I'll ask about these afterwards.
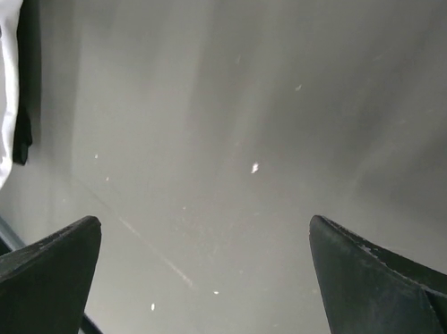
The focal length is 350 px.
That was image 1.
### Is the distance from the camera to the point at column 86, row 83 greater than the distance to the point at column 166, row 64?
yes

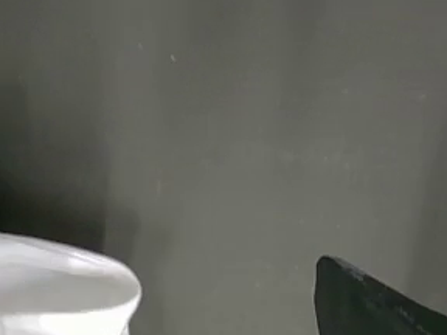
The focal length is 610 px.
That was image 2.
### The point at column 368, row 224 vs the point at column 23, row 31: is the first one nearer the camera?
no

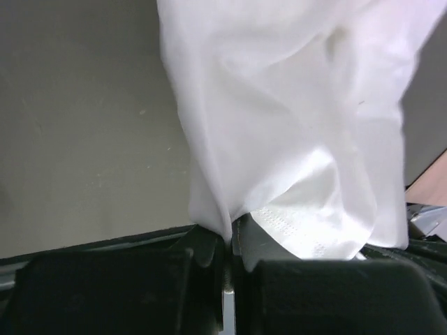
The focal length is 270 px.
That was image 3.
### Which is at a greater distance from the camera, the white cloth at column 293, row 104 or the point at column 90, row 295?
the white cloth at column 293, row 104

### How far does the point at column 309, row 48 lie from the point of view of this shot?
roughly 0.196 m

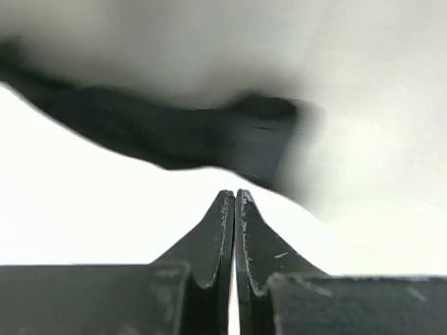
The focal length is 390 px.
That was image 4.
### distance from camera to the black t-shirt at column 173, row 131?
roughly 0.235 m

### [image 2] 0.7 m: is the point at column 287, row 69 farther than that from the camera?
no

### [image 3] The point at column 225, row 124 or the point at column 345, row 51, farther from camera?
the point at column 345, row 51

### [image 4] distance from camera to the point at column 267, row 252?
roughly 0.086 m

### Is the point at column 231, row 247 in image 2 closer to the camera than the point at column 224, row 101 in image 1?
no

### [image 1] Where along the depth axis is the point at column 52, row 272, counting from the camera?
roughly 0.100 m

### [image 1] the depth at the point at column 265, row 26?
roughly 0.172 m

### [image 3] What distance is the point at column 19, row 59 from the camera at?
roughly 0.143 m

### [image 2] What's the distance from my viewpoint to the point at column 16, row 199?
roughly 0.263 m

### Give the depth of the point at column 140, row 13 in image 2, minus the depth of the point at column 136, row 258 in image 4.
-0.047 m

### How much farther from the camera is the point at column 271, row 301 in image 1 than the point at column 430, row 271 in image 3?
0.048 m

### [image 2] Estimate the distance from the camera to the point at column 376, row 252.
roughly 0.301 m

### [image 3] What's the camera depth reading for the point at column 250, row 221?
roughly 0.106 m

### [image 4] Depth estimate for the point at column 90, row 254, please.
roughly 0.292 m

